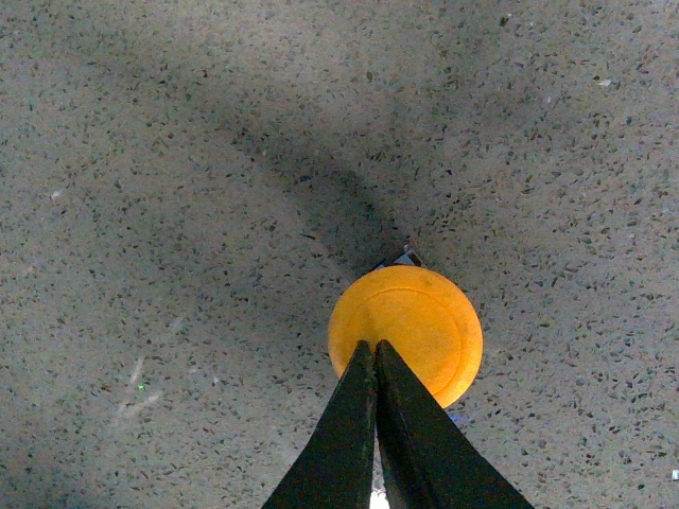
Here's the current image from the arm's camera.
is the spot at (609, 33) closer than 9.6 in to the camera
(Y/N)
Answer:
Y
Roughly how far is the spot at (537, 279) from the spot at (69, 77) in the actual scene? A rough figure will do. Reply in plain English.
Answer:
roughly 8 in
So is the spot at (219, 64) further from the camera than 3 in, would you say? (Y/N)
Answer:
Y
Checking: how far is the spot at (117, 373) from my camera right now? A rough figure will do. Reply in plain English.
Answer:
About 7 in.
